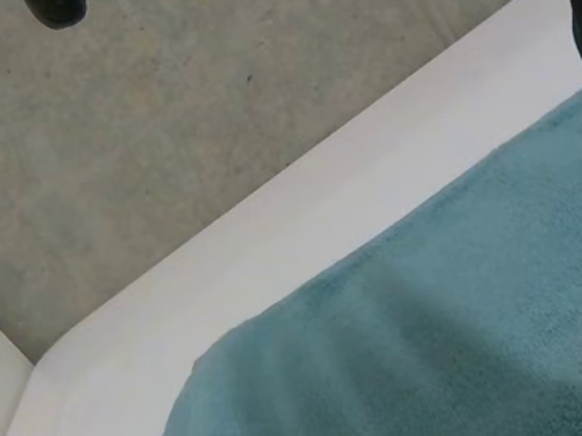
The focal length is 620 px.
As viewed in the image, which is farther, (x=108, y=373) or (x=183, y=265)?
(x=183, y=265)

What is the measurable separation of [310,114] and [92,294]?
29.7cm

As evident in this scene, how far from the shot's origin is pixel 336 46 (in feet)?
2.131

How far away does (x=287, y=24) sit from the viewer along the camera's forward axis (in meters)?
0.634

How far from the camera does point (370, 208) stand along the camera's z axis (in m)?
0.479

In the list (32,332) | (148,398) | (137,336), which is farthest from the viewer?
(32,332)

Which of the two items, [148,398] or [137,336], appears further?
[137,336]

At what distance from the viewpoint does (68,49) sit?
600 mm

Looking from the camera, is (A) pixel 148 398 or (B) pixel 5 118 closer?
(A) pixel 148 398

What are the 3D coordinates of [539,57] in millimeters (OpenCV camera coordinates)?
(216, -139, 527)

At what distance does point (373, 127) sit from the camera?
61.2 cm

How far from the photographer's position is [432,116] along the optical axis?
1.809 ft

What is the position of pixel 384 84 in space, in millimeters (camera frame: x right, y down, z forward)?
(102, -146, 669)

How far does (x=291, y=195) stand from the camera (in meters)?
0.594

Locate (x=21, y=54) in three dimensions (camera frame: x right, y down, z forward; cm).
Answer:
(-26.2, -15.9, 59.3)

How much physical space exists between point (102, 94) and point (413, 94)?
1.030 feet

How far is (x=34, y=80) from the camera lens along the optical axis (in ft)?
1.973

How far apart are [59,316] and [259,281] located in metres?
0.286

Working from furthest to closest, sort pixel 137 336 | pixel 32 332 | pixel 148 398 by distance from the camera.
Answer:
pixel 32 332, pixel 137 336, pixel 148 398

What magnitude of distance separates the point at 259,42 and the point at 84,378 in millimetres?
359

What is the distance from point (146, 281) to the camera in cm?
64.0

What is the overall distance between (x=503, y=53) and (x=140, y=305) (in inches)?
16.41

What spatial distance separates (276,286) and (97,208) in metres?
0.269
